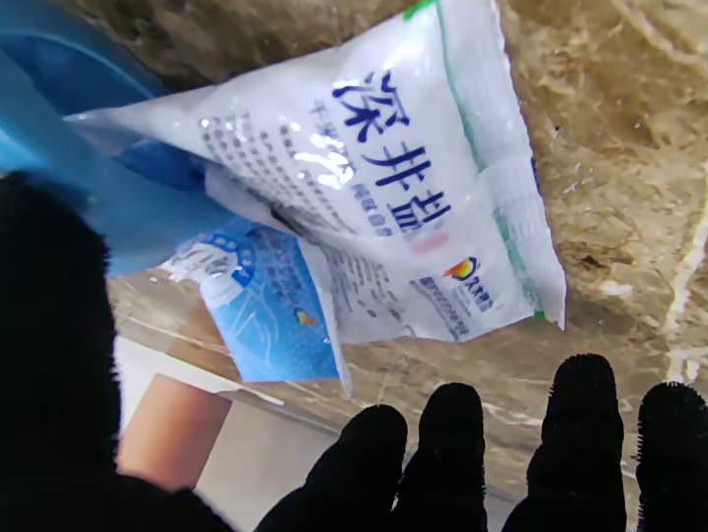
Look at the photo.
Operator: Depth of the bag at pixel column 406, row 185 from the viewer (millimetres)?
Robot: 119
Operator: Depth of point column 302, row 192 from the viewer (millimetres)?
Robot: 123
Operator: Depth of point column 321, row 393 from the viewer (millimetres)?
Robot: 380
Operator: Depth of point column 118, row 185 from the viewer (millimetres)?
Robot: 111
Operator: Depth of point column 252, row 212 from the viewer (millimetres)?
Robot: 135
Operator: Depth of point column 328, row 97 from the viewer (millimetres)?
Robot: 106
